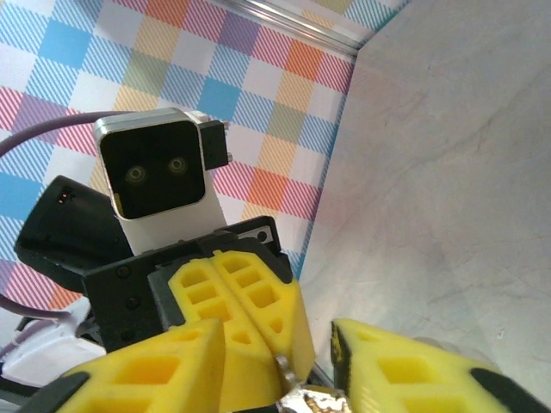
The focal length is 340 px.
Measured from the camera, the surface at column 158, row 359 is 0.071 meters away.
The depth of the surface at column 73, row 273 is 0.216 meters.
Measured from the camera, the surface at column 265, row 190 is 0.843 meters away.
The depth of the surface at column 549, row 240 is 0.280 meters.
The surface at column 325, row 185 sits 0.803 meters from the camera.
